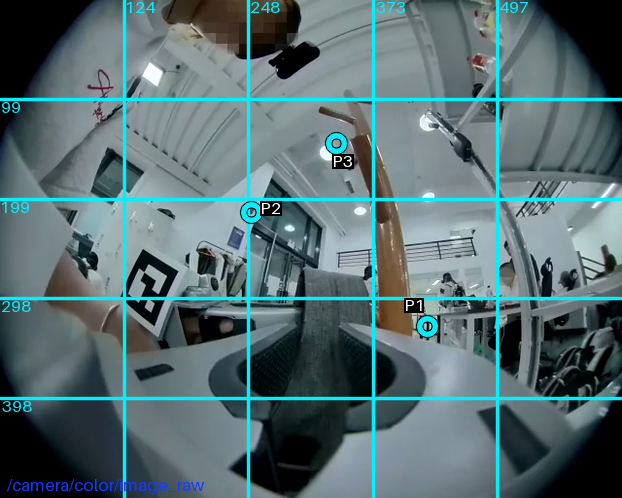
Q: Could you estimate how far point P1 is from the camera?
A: roughly 2.67 m
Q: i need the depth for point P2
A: roughly 3.24 m
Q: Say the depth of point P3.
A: roughly 3.32 m
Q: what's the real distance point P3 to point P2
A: roughly 2.78 m
